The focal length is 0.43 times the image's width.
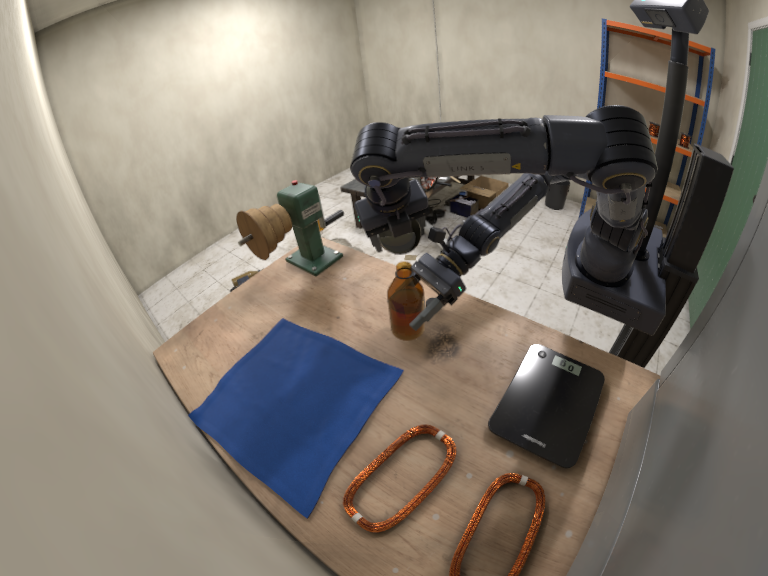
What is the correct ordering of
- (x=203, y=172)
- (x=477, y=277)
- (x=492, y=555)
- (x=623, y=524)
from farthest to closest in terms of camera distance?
(x=203, y=172) > (x=477, y=277) > (x=492, y=555) > (x=623, y=524)

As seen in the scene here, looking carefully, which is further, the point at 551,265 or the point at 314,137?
the point at 314,137

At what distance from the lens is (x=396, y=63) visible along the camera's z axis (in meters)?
3.205

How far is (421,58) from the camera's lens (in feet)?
9.817

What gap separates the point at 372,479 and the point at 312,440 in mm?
125

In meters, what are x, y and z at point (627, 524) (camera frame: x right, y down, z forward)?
(0.274, 0.266, 0.229)

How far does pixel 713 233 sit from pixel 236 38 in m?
4.187

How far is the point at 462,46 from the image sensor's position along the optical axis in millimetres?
2643

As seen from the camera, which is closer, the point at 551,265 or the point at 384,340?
the point at 384,340

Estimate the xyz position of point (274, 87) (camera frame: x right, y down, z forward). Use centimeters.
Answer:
(-109.9, -201.3, 275.8)

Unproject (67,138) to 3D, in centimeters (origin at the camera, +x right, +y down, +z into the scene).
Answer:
(-236.8, -111.9, 145.8)

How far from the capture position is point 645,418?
355 mm

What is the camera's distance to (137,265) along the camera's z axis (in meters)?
2.344

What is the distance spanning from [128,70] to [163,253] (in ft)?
5.445

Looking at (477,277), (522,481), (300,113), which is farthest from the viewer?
(300,113)

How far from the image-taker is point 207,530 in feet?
0.563

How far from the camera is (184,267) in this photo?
267.3cm

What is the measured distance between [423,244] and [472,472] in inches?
85.26

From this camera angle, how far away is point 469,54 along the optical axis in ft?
8.726

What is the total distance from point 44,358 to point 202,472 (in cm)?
25.8

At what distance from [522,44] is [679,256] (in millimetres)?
2800

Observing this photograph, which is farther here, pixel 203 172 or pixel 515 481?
pixel 203 172

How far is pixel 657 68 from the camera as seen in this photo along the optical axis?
1.614 meters
